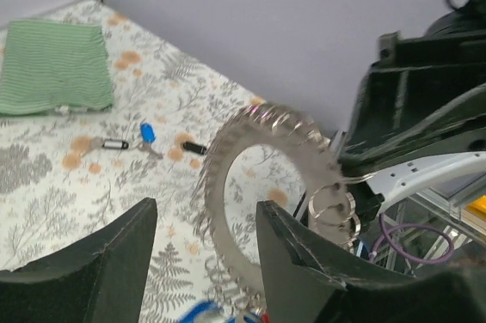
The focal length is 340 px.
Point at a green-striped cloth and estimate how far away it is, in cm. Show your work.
Location: (54, 65)
Edge pixels: (3, 67), (107, 67)
Size in the image = 107 - 3 = 104 px
Physical size ≈ 19.1 cm
Depth = focal length * physical size / size in the image = 340 * 19.1 / 104 = 62.4 cm
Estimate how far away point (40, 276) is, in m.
0.06
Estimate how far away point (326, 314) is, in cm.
6.4
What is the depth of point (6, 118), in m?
0.56
